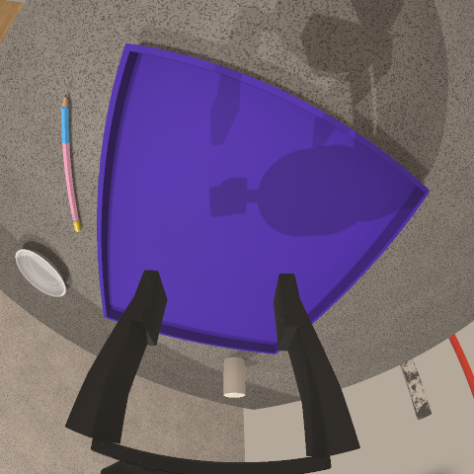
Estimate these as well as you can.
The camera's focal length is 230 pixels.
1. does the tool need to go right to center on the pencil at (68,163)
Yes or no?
No
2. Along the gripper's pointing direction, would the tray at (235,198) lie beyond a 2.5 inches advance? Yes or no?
Yes
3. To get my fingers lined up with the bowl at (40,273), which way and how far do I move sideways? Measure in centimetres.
Something like 26.9 centimetres left.
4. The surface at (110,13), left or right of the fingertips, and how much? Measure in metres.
Best guess: 0.080 metres left.
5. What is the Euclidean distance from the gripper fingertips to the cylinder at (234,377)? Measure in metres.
The cylinder at (234,377) is 0.308 metres away.
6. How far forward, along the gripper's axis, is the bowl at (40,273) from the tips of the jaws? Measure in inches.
Roughly 3.0 inches.
